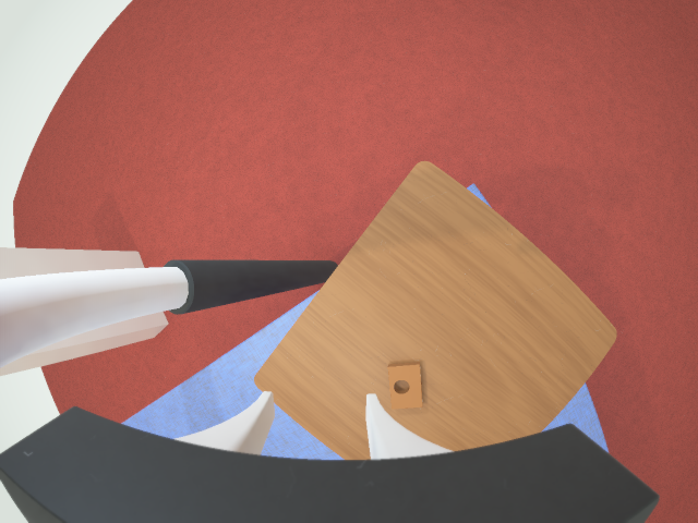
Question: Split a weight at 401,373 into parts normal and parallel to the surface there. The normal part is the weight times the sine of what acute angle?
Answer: 90°

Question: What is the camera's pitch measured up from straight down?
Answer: 13°

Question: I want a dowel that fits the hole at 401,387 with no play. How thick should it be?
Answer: 2 cm

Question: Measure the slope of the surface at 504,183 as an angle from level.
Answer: 0°

